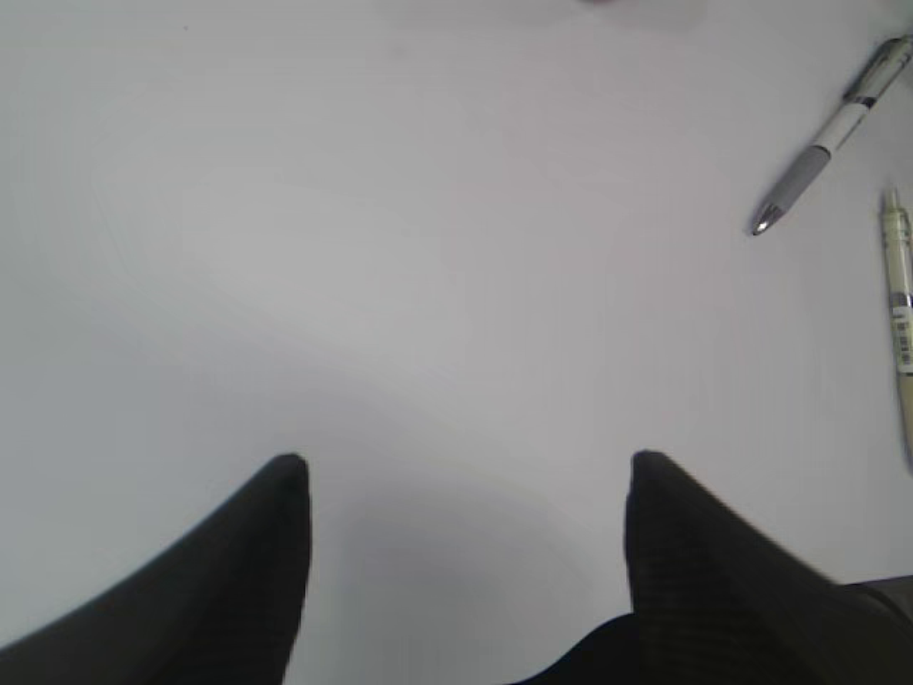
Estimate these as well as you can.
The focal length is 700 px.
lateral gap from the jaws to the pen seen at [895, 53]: right: 8 inches
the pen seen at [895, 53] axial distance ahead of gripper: 11 inches
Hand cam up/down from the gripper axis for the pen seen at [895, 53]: up
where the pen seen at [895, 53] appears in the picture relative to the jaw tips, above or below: above
